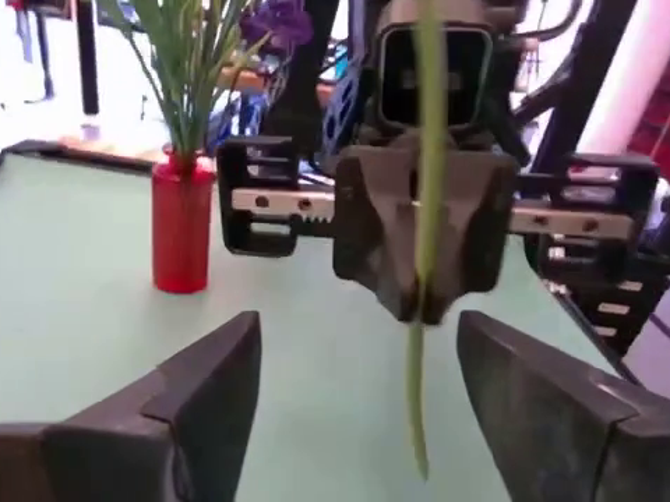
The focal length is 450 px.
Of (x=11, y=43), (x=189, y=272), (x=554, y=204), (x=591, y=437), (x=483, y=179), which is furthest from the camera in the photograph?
(x=11, y=43)

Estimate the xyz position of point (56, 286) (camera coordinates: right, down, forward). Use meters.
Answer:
(-0.246, 0.031, 0.388)

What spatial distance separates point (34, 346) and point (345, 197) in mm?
283

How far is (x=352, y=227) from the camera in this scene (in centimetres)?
18.1

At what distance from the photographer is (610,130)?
4026 millimetres

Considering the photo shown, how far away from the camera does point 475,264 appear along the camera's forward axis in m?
0.147

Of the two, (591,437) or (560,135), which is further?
(560,135)

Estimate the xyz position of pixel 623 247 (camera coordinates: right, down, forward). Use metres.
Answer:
(0.124, -0.001, 0.198)

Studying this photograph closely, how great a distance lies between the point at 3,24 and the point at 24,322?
4.409 meters

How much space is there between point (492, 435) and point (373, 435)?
238 millimetres

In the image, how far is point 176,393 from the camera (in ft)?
0.214

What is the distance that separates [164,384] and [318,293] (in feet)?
1.270

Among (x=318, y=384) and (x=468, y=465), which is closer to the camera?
(x=468, y=465)

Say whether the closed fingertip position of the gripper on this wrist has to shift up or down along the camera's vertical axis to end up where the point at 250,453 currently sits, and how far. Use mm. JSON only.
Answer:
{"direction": "down", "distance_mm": 108}

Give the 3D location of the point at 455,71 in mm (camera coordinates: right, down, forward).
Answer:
(51, -76, 192)

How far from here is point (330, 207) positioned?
0.668 feet

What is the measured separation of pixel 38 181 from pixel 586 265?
1.996 feet

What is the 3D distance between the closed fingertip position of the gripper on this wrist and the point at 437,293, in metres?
0.037

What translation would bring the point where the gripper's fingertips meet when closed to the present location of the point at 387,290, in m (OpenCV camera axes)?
(0.011, -0.007, 0.042)

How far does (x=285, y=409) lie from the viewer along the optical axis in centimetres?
31.6

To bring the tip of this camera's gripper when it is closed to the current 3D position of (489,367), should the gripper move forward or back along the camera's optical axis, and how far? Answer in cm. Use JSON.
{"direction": "back", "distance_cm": 1.9}

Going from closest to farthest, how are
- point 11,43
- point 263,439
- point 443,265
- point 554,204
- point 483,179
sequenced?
point 443,265
point 483,179
point 554,204
point 263,439
point 11,43

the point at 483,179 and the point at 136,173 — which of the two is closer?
the point at 483,179

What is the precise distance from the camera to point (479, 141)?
206 mm

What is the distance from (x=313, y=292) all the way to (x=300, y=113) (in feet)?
0.745

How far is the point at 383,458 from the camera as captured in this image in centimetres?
29.6

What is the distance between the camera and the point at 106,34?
328.0 cm
